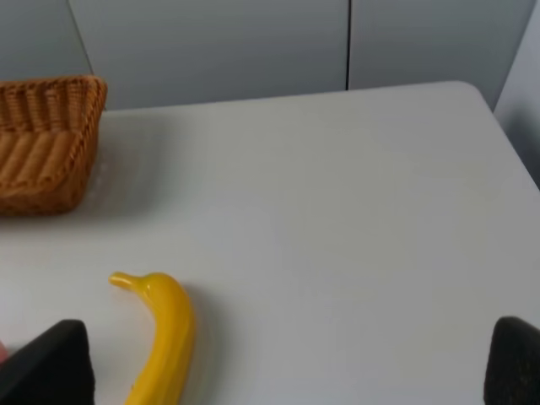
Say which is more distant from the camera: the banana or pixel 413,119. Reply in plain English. Seen from the camera, of the banana and pixel 413,119 the further one is pixel 413,119.
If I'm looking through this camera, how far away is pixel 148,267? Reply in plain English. The camera sees pixel 148,267 at a depth of 49.5 centimetres.
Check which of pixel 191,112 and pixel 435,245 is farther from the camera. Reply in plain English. When pixel 191,112 and pixel 435,245 are compared by camera distance, the farther is pixel 191,112.
